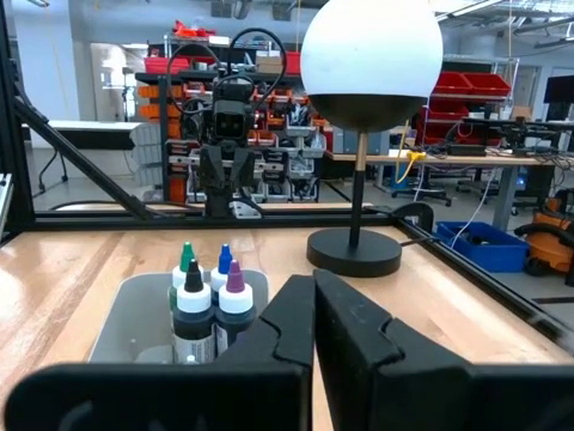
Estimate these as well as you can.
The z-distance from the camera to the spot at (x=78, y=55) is 449.0 centimetres.
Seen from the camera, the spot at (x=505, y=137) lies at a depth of 326.5 centimetres.
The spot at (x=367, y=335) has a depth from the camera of 6.8 centimetres.
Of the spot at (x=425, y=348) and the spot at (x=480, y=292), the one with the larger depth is the spot at (x=480, y=292).
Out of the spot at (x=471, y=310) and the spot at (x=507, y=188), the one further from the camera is the spot at (x=507, y=188).
